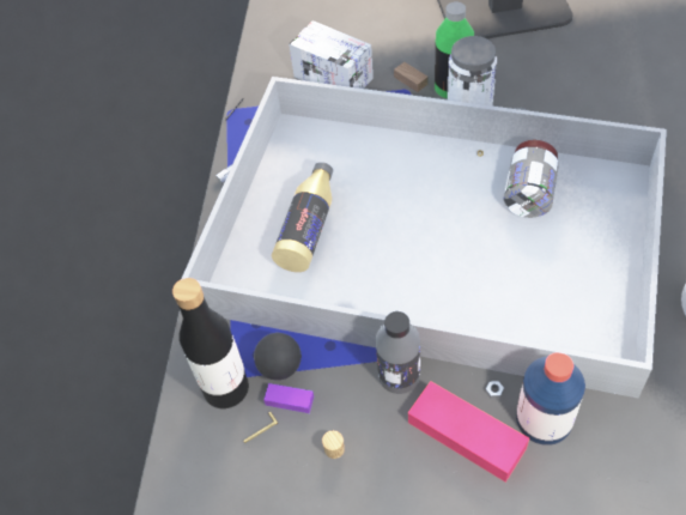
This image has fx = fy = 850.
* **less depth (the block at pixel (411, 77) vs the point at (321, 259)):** point at (321, 259)
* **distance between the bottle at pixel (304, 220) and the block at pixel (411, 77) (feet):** 1.2
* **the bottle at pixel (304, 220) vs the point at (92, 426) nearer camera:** bottle at pixel (304, 220)
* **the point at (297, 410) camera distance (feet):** 3.5
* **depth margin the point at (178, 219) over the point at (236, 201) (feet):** 3.4
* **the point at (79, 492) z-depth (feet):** 6.1
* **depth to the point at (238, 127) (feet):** 4.5
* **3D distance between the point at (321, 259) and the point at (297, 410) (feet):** 0.8
